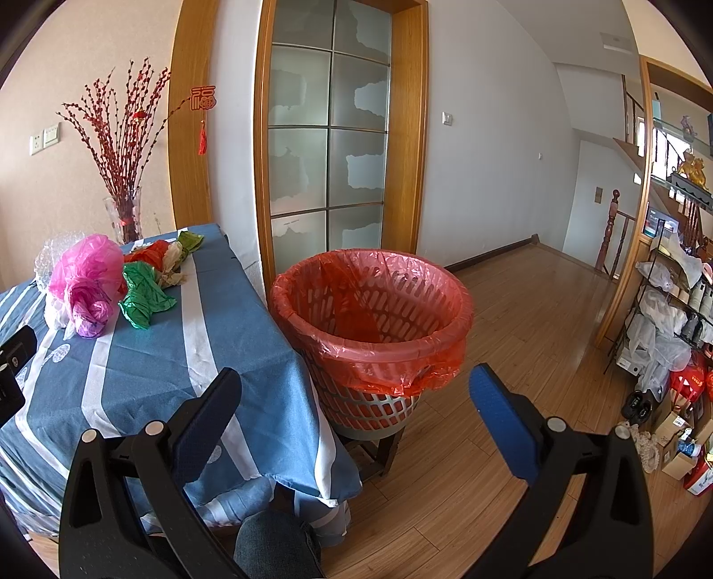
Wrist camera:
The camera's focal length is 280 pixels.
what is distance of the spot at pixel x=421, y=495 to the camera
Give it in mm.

around 719mm

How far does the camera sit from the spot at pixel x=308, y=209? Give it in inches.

around 61.8in

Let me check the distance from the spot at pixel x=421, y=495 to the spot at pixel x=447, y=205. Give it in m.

around 1.775m

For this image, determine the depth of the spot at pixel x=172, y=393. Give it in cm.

around 19.4cm

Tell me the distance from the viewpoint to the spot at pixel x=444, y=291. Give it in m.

around 0.433m

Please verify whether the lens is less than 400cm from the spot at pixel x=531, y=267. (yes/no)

yes

